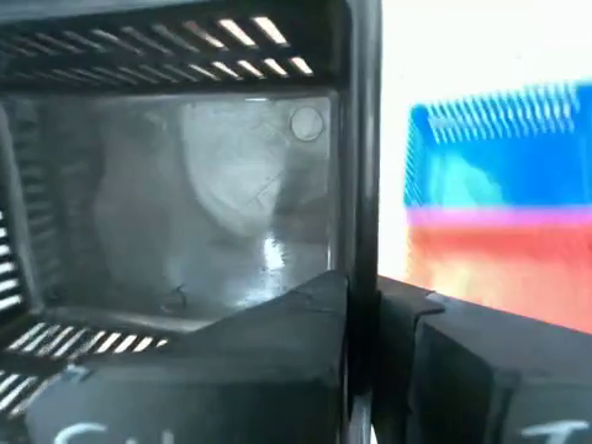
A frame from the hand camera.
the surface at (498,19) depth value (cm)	43.0
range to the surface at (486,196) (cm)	36.8
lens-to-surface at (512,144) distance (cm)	37.5
